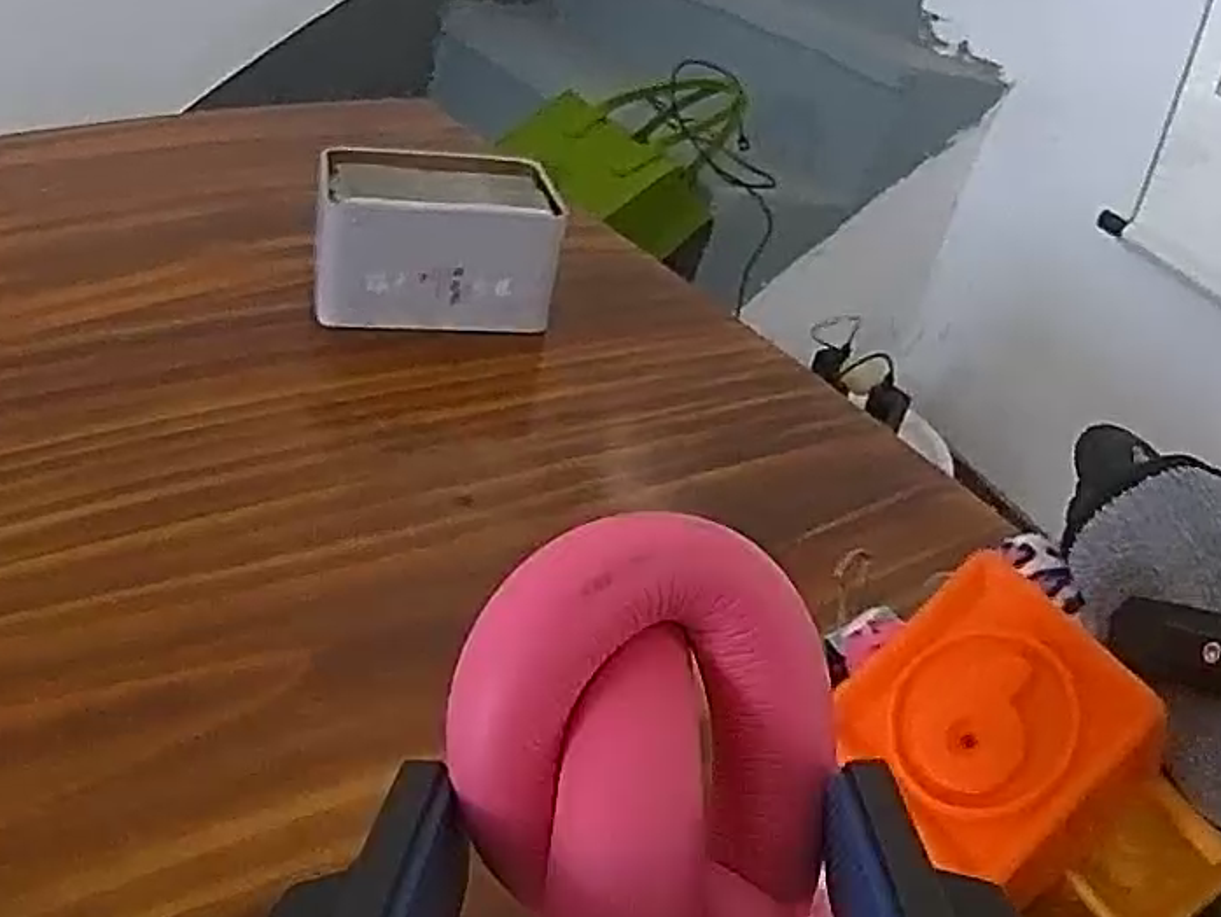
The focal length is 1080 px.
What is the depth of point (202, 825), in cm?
25.1
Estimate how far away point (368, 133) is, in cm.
68.2
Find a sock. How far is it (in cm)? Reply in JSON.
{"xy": [1172, 541], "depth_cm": 25.6}
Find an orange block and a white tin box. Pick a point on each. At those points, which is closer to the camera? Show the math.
Orange block: at (997, 732), depth ≈ 19.4 cm
White tin box: at (438, 266), depth ≈ 45.8 cm
Compare the depths: 19.4 < 45.8
Closer: orange block
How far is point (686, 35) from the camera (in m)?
1.581
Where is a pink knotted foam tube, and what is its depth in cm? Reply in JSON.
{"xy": [628, 732], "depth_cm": 12.1}
